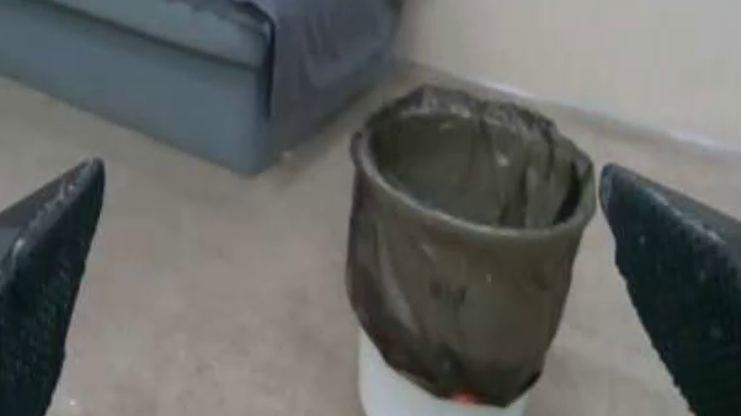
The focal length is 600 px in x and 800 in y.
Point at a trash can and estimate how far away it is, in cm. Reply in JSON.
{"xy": [475, 196], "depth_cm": 74.0}
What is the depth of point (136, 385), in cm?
69.8
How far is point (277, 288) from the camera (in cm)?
87.7
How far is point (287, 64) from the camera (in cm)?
104.2
